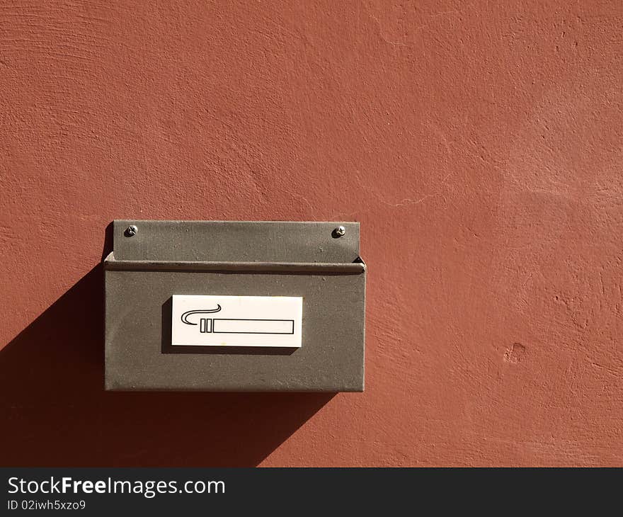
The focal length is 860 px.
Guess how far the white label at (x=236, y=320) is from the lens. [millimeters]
Around 660 mm.
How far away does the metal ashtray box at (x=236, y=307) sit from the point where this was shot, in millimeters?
Roughly 661 mm.
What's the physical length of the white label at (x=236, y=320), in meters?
I'd say 0.100 m.
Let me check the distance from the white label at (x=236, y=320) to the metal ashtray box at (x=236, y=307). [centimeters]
Best guess: 1.0 cm.
